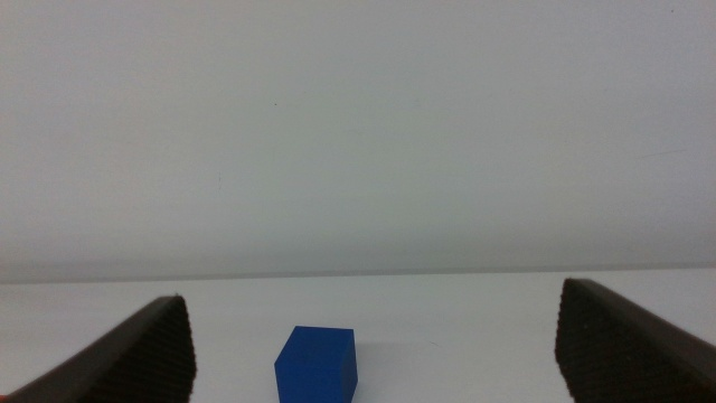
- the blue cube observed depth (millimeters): 376
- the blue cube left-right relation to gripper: left
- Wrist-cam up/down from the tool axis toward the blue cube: down
